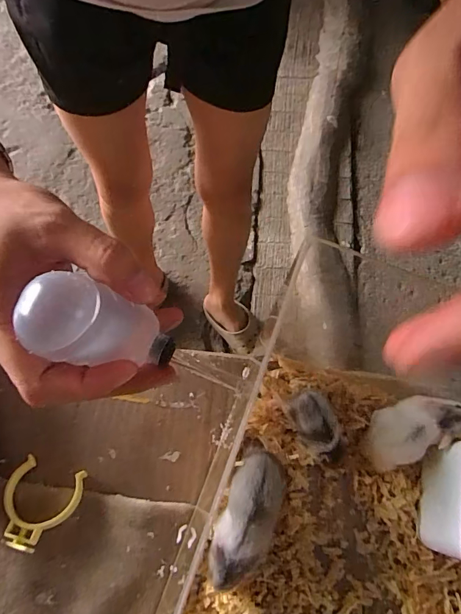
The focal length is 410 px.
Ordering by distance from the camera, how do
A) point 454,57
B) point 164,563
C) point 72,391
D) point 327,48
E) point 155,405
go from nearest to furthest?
1. point 454,57
2. point 72,391
3. point 164,563
4. point 155,405
5. point 327,48

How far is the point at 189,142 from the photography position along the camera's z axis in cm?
133.1

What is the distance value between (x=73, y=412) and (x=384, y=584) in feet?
0.739

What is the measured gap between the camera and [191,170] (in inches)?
51.16

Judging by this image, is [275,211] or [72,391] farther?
[275,211]

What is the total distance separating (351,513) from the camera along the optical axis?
26.4cm

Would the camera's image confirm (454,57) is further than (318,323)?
No

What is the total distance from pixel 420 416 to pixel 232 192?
19.13 inches

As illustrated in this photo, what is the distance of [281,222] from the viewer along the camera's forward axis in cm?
125.7

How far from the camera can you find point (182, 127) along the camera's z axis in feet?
4.515

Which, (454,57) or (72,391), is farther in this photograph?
(72,391)

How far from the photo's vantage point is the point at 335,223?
1249 millimetres

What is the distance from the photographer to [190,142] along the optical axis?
1.331 m

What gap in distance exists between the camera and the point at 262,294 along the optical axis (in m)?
1.173

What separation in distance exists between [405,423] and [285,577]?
0.118m

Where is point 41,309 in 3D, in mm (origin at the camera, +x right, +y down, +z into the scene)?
(-83, 1, 179)

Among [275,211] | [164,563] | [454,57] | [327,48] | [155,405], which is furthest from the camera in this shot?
[327,48]

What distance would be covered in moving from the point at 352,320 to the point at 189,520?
1009 mm

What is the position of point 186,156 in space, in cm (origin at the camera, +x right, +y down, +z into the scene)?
(-14.1, -48.5, 131.8)

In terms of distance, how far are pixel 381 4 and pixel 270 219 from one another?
1003 millimetres

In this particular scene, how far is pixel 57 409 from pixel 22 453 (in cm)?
3.3

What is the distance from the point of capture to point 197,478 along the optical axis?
269 millimetres

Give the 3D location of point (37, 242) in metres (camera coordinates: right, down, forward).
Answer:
(-0.093, -0.031, 0.196)
